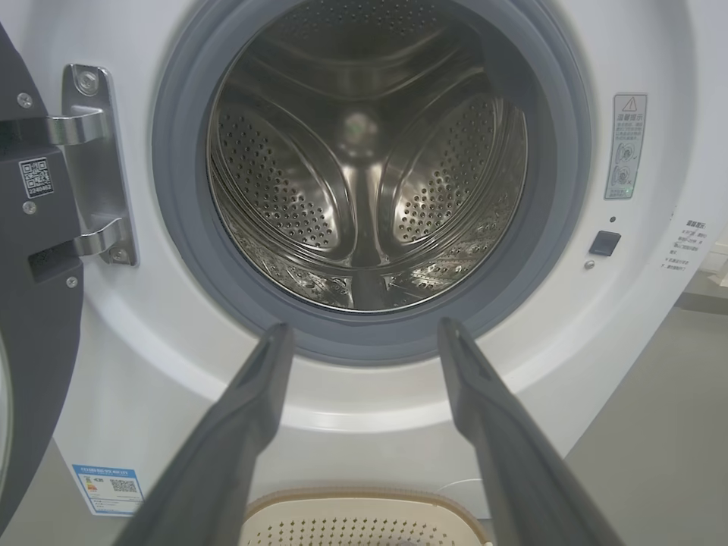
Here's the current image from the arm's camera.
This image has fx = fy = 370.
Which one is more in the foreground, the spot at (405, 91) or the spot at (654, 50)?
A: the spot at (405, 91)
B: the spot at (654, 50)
B
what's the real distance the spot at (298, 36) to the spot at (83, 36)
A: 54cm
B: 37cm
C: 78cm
B
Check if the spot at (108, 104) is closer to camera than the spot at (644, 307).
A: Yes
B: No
A
